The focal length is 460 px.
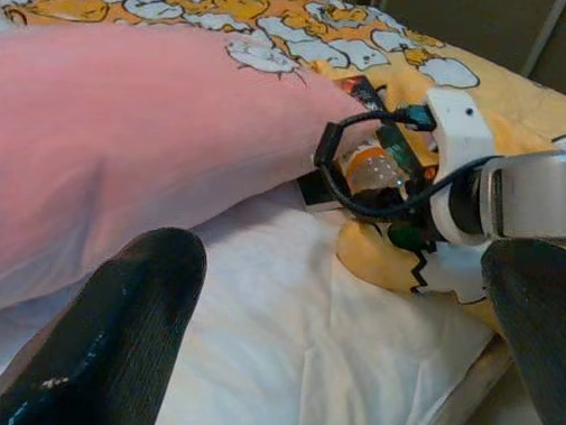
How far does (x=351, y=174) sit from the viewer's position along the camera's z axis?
40.2 cm

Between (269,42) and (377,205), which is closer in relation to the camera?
(377,205)

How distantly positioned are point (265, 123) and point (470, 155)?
15.9 cm

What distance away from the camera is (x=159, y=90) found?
12.92 inches

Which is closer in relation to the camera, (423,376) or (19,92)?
(19,92)

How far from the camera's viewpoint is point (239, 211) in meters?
0.43

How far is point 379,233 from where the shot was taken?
0.39 m

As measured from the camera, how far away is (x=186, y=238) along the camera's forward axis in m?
0.10

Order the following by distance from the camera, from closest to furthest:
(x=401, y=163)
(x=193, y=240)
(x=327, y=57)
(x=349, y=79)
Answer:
(x=193, y=240) → (x=401, y=163) → (x=349, y=79) → (x=327, y=57)

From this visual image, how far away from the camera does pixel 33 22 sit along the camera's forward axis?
0.70 m

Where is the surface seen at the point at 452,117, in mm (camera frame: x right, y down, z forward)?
(126, -71, 334)

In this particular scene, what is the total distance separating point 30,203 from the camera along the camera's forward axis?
0.867 ft

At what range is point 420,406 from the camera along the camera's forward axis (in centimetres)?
38.4

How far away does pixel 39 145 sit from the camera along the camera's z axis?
0.895 ft

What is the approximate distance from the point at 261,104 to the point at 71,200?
0.17 meters

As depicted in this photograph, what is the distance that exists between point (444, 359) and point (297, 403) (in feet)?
0.54

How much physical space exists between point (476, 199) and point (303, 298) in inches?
6.27

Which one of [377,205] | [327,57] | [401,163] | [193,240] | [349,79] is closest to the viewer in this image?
[193,240]

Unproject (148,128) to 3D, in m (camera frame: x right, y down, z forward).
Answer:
(-0.090, -0.057, 0.311)

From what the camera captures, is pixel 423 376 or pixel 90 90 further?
pixel 423 376

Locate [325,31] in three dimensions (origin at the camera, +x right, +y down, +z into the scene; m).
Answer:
(0.084, -0.355, 0.891)

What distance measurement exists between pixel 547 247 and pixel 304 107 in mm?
327
